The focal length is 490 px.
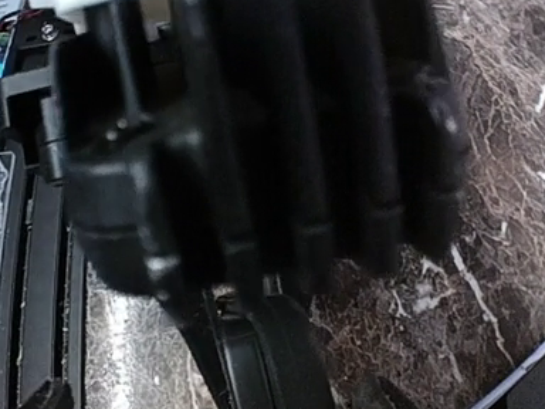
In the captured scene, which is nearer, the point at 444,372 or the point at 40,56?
the point at 444,372

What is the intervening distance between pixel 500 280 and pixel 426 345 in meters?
0.06

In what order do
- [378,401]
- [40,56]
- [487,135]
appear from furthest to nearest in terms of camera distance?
1. [40,56]
2. [487,135]
3. [378,401]

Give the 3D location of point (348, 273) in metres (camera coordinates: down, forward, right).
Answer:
(0.039, 0.275, 0.044)

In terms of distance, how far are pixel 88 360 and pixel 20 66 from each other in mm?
239

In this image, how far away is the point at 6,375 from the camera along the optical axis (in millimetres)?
243

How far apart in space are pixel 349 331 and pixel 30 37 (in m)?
0.33

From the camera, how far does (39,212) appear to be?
11.35 inches

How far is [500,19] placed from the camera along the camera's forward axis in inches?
14.28

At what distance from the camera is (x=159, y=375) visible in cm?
24.9

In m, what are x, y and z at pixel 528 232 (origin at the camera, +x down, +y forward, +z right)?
(0.020, 0.284, 0.164)

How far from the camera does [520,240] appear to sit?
281mm

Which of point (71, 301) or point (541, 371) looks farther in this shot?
point (71, 301)

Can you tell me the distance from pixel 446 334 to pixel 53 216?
0.812 feet

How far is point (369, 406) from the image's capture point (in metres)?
0.09

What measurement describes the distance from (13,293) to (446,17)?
1.239 ft

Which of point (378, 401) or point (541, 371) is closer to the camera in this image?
point (378, 401)

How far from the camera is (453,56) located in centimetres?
34.4

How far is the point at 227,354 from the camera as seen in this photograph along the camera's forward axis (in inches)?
3.77

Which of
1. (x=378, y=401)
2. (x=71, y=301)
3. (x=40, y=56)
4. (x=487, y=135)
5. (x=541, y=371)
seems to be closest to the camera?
(x=378, y=401)

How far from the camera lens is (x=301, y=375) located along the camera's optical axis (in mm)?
94

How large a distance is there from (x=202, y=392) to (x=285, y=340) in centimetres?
17.1

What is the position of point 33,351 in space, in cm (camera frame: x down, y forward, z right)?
(8.9, 25.2, -13.6)
